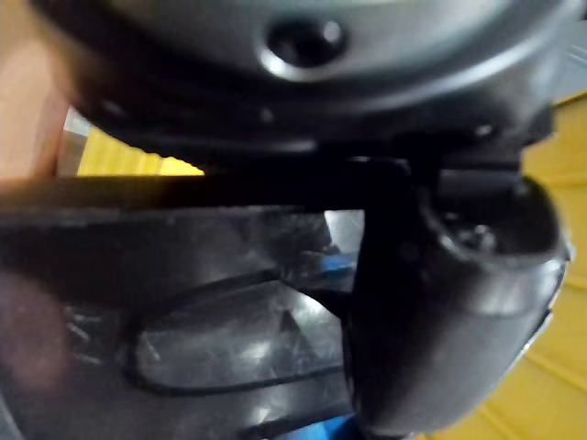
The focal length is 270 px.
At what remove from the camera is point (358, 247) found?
3.10 inches

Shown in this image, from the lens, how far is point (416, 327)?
0.173ft

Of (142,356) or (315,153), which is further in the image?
(142,356)

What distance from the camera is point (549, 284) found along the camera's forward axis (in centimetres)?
4.4

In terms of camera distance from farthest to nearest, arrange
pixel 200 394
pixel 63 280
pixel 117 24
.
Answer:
pixel 200 394, pixel 63 280, pixel 117 24

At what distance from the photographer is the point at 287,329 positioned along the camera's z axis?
91 mm

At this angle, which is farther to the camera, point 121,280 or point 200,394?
point 200,394

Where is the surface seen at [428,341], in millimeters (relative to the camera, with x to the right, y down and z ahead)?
(23, 20, 52)

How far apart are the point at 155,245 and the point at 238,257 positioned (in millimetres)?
20

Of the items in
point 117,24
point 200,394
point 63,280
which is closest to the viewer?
point 117,24

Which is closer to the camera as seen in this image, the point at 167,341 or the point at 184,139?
the point at 184,139

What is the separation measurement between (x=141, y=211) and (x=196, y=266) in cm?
1.9

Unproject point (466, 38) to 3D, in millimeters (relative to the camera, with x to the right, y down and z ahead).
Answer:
(24, -30, 42)

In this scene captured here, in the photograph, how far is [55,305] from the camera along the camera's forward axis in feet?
0.22

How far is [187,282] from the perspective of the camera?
75 mm

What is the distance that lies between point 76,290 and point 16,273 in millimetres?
12

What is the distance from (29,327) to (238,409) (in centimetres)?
7.0

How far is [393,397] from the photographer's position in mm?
63

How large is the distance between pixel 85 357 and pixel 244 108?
82 mm

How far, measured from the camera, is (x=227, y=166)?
0.06 m

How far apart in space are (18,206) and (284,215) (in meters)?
0.06

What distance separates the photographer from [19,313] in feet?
0.22

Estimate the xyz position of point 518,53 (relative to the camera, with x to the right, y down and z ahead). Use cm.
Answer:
(3.3, -2.8, 4.2)
